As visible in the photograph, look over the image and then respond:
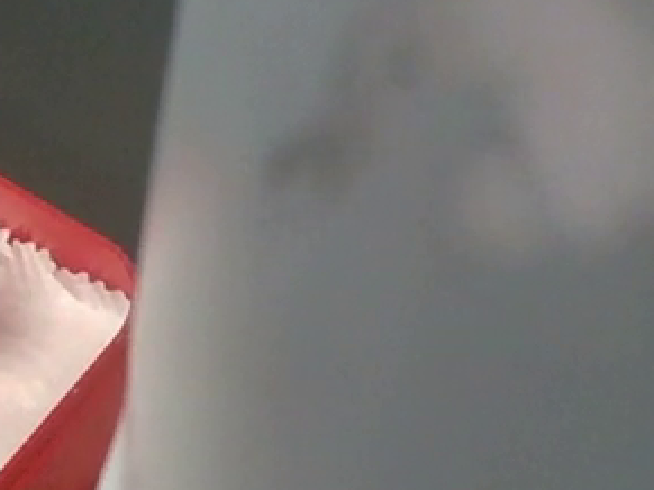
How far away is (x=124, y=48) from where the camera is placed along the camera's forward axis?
353mm

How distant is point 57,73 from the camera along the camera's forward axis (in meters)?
0.346

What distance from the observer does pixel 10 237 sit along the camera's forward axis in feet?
0.899

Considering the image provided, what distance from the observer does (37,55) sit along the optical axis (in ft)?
1.149

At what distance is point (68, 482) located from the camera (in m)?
0.227

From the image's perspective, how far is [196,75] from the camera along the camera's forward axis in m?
0.342
